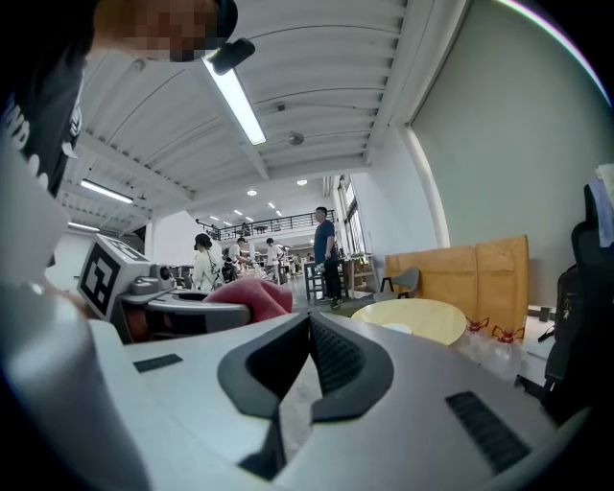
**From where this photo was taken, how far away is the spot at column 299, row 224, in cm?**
460.2

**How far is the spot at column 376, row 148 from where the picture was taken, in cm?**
210.4

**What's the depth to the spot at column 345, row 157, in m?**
2.600

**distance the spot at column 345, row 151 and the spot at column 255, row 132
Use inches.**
68.4

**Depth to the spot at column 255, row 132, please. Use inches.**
56.3

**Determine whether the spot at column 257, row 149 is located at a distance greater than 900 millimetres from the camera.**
Yes

